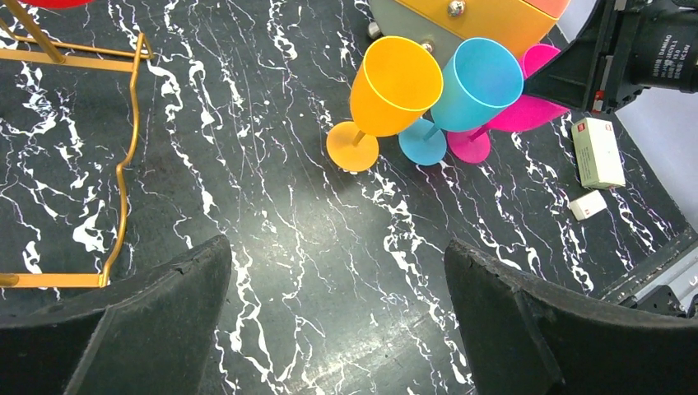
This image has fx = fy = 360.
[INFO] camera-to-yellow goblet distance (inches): 16
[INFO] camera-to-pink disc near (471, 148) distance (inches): 21
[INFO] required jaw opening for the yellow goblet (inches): 3
